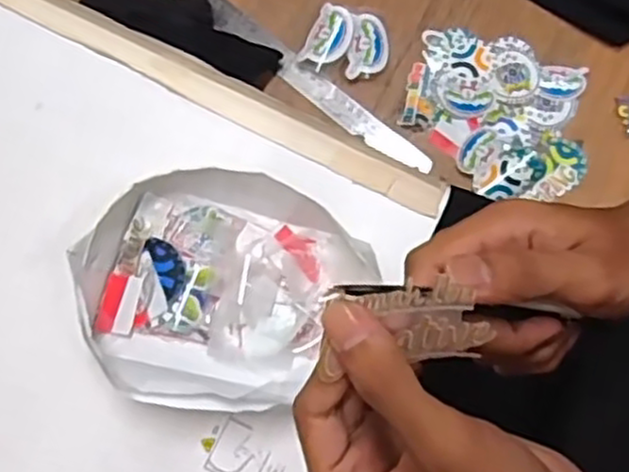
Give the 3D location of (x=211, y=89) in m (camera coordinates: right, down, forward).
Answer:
(-0.077, -0.111, 0.568)

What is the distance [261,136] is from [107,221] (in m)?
0.126

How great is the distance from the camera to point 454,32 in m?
0.737

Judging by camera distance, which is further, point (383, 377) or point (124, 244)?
point (124, 244)

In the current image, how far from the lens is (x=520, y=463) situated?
270mm

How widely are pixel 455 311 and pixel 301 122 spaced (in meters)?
0.316

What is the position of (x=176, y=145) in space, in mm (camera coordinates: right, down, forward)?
(-100, -67, 556)

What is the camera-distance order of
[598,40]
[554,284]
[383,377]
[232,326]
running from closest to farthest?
[383,377] < [554,284] < [232,326] < [598,40]

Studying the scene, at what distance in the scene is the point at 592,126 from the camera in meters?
0.718

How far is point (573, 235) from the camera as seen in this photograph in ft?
1.005

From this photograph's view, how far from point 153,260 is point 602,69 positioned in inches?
19.19

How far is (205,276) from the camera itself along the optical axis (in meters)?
0.527

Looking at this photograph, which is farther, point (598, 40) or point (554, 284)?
point (598, 40)

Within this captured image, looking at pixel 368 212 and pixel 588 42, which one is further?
pixel 588 42

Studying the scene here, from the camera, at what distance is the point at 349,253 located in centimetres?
54.0

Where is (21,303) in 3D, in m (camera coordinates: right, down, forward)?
(-0.201, 0.046, 0.541)

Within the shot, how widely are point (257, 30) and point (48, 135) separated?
0.265 metres

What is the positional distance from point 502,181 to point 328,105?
0.187 m

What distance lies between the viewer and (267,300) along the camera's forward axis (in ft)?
1.729

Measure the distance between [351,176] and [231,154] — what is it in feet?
0.295

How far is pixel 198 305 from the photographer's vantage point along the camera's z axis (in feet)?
1.722

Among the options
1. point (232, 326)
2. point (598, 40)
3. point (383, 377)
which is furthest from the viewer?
point (598, 40)

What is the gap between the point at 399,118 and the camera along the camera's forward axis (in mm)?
730
